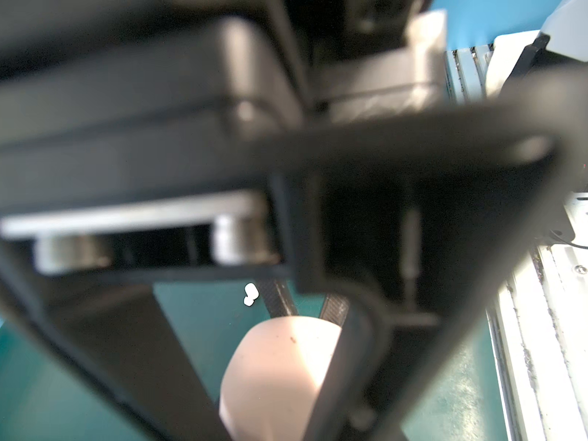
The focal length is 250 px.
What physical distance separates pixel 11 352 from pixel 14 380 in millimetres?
54

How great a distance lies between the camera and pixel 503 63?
1.471 feet

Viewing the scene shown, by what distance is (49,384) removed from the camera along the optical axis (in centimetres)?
33.2

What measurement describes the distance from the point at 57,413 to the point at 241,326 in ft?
0.90

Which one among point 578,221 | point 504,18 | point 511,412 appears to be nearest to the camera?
point 511,412

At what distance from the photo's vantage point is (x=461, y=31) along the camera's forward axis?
1.652 feet

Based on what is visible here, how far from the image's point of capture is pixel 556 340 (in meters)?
0.23

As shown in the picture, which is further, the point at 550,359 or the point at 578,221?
the point at 578,221

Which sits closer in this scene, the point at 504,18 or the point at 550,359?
the point at 550,359

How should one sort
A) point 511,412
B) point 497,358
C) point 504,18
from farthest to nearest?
point 504,18 > point 497,358 > point 511,412

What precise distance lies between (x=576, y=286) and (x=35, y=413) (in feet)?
2.22

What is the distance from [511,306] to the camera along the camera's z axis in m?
0.26

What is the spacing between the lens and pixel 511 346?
239 mm

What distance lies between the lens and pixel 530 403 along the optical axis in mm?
212

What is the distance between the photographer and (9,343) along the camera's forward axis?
15.27 inches

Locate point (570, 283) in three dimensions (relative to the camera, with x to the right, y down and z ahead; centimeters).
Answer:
(29.1, 6.2, 25.9)

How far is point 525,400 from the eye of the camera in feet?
0.70

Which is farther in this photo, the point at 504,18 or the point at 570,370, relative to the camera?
the point at 504,18

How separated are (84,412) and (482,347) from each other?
482 mm

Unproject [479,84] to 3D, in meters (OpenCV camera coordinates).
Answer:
(0.318, -0.215, 0.454)

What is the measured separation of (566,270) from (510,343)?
0.10m

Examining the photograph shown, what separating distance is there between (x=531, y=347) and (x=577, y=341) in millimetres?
39

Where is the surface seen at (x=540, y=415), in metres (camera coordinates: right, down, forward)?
(0.219, 0.160, 0.206)
